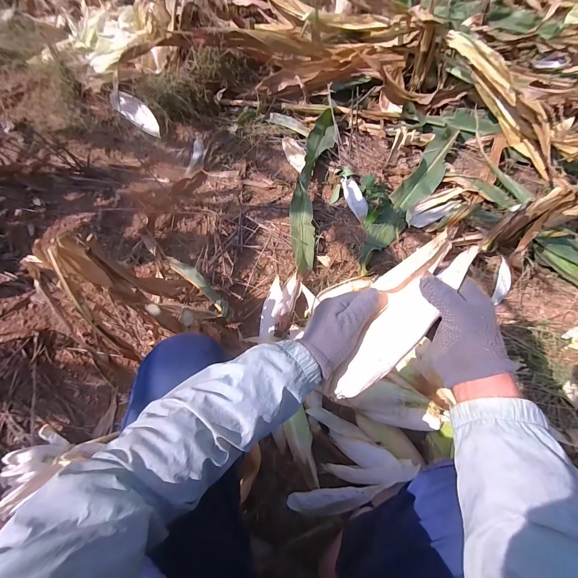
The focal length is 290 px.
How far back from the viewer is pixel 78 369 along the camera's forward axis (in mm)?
734

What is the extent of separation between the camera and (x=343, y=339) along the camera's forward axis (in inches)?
12.41

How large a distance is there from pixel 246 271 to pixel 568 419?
0.86 meters

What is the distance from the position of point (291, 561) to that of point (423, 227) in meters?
0.91

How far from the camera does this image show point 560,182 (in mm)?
931

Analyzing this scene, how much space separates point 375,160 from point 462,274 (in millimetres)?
877

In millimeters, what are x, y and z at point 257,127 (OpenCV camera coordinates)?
(-113, -587, 1070)

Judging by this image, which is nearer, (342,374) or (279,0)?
(342,374)

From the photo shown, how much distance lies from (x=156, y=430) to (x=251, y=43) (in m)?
1.23

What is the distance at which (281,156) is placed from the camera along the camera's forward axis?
1.04 metres

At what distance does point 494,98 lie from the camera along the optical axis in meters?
0.99

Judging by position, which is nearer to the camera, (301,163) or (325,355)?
(325,355)

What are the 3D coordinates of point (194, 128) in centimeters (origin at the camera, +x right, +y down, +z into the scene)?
(-34.7, -59.0, 108.2)

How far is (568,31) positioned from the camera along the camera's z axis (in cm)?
125.2

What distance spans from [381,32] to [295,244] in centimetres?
98.9

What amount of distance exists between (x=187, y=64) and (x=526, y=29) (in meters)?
1.42

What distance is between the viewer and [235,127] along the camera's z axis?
1.06 m

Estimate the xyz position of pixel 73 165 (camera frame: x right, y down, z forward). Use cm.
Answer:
(-73.5, -42.2, 100.3)

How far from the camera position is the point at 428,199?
3.101 feet

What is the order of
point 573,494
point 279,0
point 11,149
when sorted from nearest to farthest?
1. point 573,494
2. point 11,149
3. point 279,0

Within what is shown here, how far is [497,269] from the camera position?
2.808 ft

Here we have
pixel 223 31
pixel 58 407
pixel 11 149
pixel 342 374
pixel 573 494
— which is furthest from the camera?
pixel 11 149

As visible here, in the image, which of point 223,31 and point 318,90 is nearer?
point 223,31
